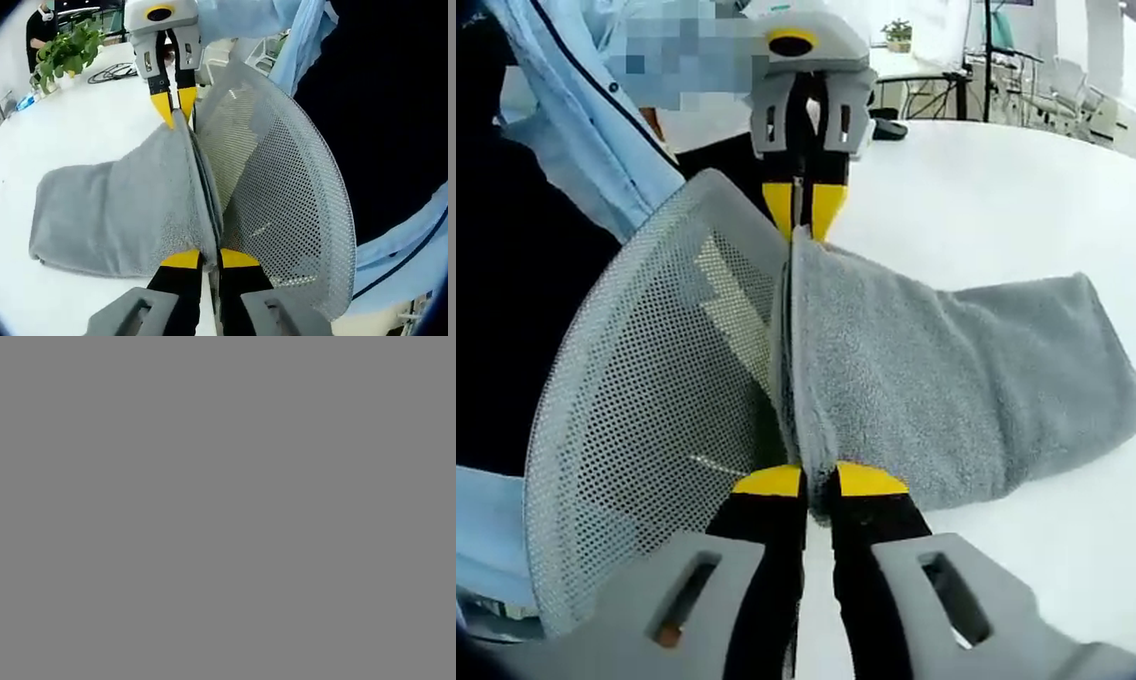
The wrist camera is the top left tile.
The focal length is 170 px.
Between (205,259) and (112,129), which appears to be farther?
(112,129)

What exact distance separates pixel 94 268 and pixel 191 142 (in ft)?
0.695

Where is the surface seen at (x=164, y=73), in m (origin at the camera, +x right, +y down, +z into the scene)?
(-0.068, -0.111, 0.161)

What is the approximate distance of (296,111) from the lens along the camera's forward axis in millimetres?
189

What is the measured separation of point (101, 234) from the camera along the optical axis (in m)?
0.165

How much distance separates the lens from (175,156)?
0.543 feet

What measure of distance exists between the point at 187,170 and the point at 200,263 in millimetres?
82

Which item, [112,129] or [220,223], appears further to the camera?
[112,129]

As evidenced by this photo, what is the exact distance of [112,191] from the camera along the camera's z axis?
0.205 m

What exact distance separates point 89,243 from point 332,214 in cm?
28.8

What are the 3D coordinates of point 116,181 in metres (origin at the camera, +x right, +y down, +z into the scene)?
(-0.165, 0.019, 0.214)

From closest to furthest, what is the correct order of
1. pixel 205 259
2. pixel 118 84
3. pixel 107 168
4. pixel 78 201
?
pixel 205 259 → pixel 78 201 → pixel 107 168 → pixel 118 84

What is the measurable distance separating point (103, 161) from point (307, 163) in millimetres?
337

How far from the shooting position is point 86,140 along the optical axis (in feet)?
0.918

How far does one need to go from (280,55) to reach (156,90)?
0.248 metres

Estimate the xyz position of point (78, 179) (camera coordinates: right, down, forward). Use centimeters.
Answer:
(-24.8, 1.7, 19.9)

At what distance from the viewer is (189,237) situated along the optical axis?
4.59 inches

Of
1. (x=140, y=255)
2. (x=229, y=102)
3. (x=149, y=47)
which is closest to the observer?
(x=149, y=47)

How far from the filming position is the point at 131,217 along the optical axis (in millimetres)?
181

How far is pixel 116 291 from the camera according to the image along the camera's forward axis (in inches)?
5.41

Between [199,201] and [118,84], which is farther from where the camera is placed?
[118,84]

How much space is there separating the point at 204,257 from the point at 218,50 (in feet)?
5.930

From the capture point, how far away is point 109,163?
0.248 meters
